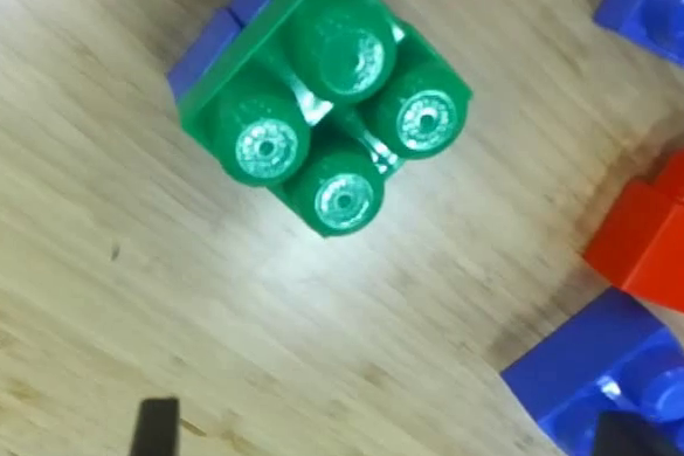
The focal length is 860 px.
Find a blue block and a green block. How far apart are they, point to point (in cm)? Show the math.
Blue block: pixel (683, 5), depth ≈ 28.0 cm
Green block: pixel (329, 98), depth ≈ 23.7 cm
Offset in the image plane ≈ 12.7 cm
Depth offset = 28.0 - 23.7 = 4.3 cm
Distance = sqrt(offset in the image plane^2 + depth offset^2) = sqrt(12.7^2 + 4.3^2) = 13.4 cm
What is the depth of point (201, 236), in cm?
33.8
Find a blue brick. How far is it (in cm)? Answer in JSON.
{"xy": [609, 365], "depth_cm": 35.3}
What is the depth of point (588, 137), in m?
0.337
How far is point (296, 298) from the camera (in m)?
0.358
